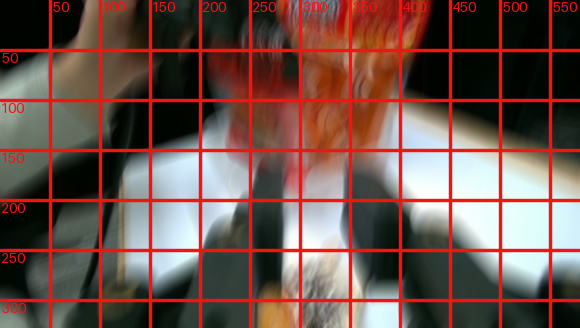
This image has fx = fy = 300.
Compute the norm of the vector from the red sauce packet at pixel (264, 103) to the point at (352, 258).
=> 18.6 cm.
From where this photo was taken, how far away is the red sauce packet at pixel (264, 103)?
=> 24.0 cm.
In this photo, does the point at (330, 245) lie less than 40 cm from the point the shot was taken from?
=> Yes.
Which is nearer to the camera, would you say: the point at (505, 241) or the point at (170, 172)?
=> The point at (505, 241).
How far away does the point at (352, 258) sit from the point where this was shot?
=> 31.1 cm.
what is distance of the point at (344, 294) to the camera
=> 26.8 cm.
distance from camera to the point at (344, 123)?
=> 39.6 cm.
